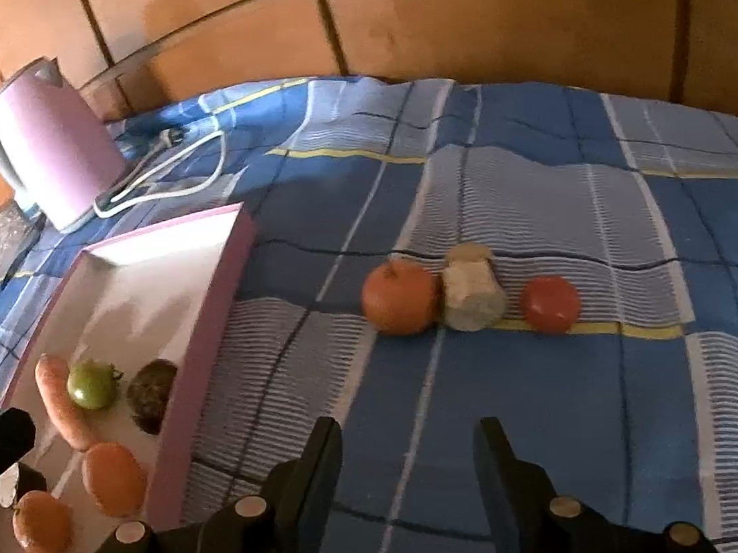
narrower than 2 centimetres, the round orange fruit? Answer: No.
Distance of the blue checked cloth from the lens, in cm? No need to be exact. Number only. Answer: 16
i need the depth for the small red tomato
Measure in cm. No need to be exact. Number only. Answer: 19
